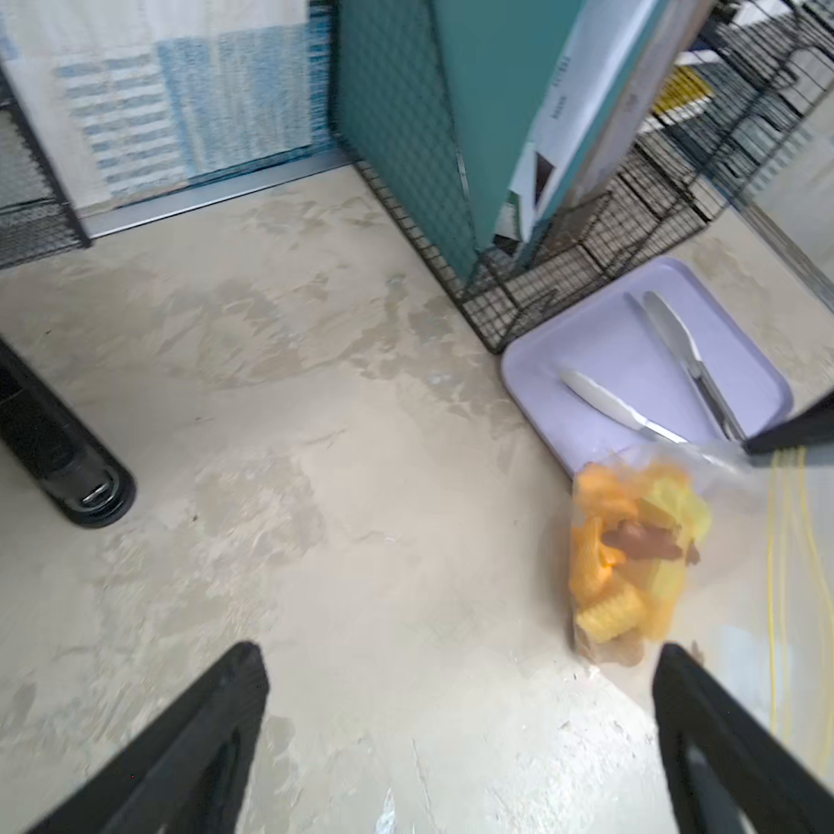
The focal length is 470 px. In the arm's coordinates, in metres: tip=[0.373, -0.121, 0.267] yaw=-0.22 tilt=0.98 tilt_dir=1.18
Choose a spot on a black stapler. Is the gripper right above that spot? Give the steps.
Black stapler: pixel (33, 426)
Spot straight below the gripper: (371, 673)
Error right in the image ≈ -0.215 m
Error up in the image ≈ 0.123 m
Image right, in the arm's axes = (cos(yaw), sin(yaw)) = (cos(-0.22), sin(-0.22)) = (0.976, -0.218)
Image up, in the arm's axes = (-sin(yaw), cos(yaw)) = (0.218, 0.976)
Move = error right × image right + error up × image up = -0.215 × (0.976, -0.218) + 0.123 × (0.218, 0.976) = (-0.183, 0.167) m
New position = tip + move = (0.373, -0.121) + (-0.183, 0.167) = (0.190, 0.046) m
Distance to move = √((-0.183)² + 0.167²) = 0.248 m
Lined up (within 0.02 m)? 0.248 ≥ 0.02, so no
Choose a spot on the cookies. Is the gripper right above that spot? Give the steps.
Cookies: pixel (627, 556)
Spot straight below the gripper: (371, 673)
Error right in the image ≈ 0.162 m
Error up in the image ≈ 0.065 m
Image right, in the arm's axes = (cos(yaw), sin(yaw)) = (cos(-0.22), sin(-0.22)) = (0.976, -0.218)
Image up, in the arm's axes = (-sin(yaw), cos(yaw)) = (0.218, 0.976)
Move = error right × image right + error up × image up = 0.162 × (0.976, -0.218) + 0.065 × (0.218, 0.976) = (0.172, 0.028) m
New position = tip + move = (0.373, -0.121) + (0.172, 0.028) = (0.545, -0.093) m
Distance to move = √(0.172² + 0.028²) = 0.174 m
Lined up (within 0.02 m)? 0.174 ≥ 0.02, so no
